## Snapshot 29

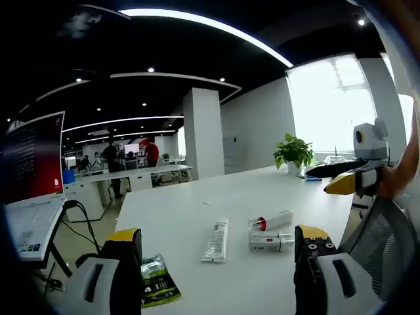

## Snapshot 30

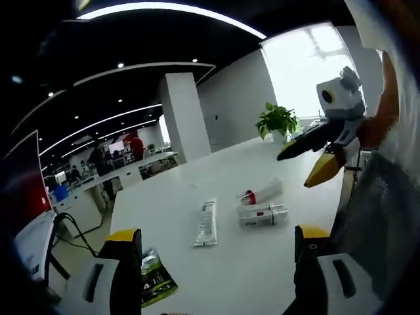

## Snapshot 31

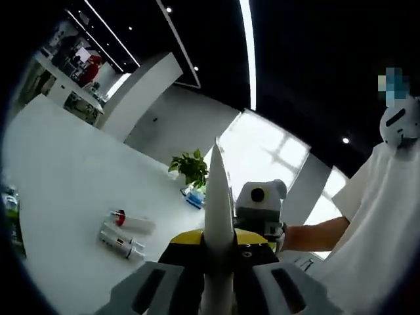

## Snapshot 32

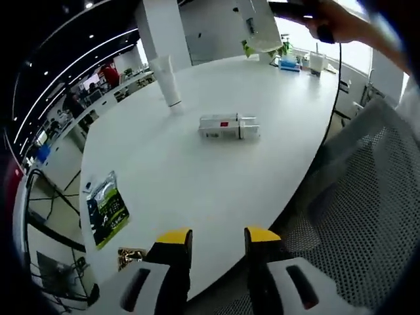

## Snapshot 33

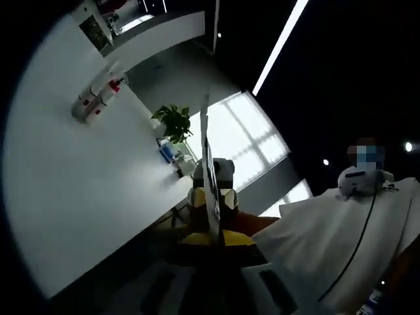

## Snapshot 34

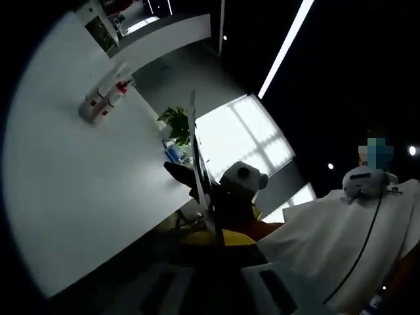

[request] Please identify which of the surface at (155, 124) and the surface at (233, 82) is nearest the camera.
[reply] surface at (155, 124)
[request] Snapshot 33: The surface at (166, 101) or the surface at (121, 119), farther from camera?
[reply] surface at (166, 101)
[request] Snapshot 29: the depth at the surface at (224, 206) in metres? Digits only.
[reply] 0.630
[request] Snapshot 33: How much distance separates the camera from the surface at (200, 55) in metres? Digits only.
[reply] 2.643
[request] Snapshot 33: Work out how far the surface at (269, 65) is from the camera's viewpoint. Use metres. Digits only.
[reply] 1.564
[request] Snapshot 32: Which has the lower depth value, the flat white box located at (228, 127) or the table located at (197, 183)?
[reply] table
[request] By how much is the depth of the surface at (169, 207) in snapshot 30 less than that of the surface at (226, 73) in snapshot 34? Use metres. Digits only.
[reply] 2.238
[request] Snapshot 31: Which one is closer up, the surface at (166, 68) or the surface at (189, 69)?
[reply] surface at (166, 68)
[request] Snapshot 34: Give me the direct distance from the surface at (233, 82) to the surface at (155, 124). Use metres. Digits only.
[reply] 2.372
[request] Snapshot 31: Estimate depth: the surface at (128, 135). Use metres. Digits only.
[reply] 2.535
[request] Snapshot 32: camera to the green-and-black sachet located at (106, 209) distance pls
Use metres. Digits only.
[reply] 0.207
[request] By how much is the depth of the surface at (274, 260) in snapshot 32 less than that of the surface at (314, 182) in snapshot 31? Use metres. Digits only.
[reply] 2.237
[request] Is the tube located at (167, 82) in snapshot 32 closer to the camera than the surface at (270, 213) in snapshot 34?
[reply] Yep.
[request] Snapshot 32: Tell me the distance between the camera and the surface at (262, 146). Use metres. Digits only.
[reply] 0.250
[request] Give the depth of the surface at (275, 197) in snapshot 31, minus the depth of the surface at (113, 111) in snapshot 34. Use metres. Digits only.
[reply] -0.217
